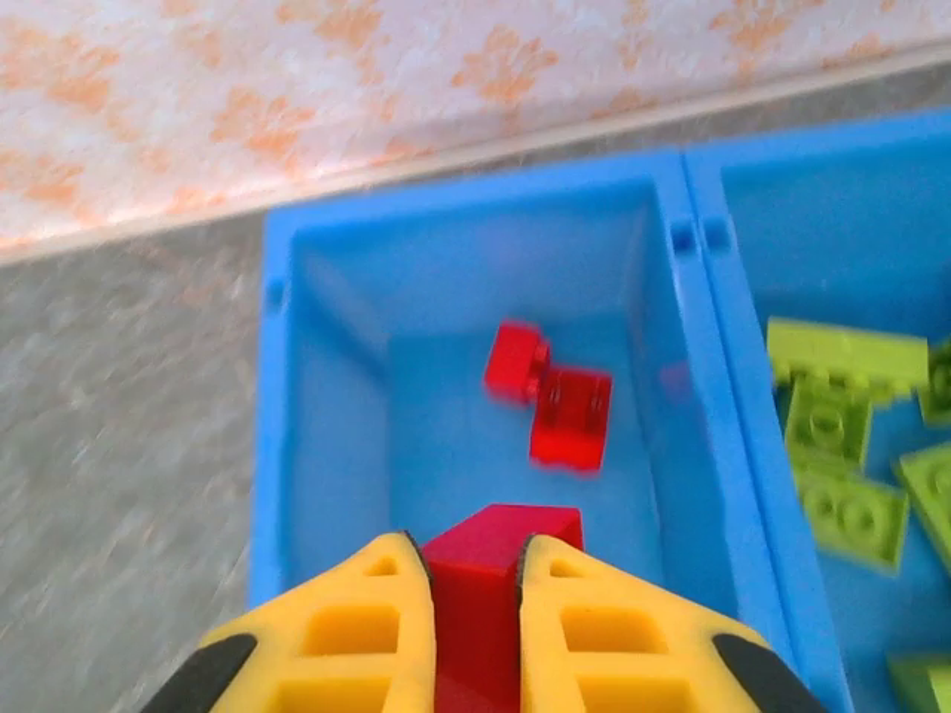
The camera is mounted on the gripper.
> Does the red plastic block @ (569, 427) have a width larger than 0.02 meters?
yep
> To get to the green brick @ (856, 519), must the red plastic block @ (569, 427) move right or left in the picture?
right
